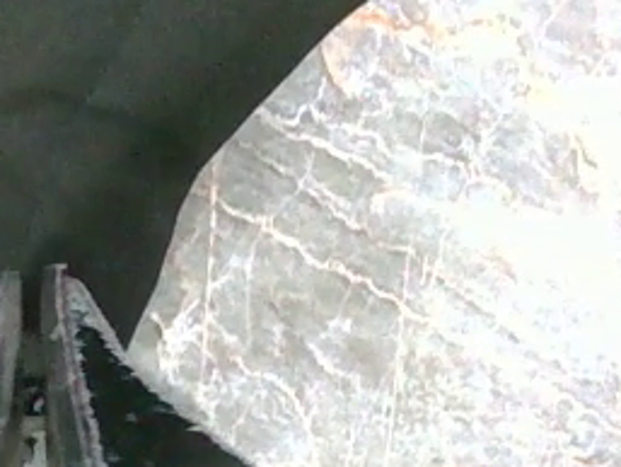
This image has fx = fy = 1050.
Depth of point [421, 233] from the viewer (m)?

0.203 meters

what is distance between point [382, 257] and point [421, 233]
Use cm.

0.9 centimeters

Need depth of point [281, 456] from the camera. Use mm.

198 millimeters

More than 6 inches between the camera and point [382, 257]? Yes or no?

yes

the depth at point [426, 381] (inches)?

8.2 inches

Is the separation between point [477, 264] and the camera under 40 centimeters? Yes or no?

yes

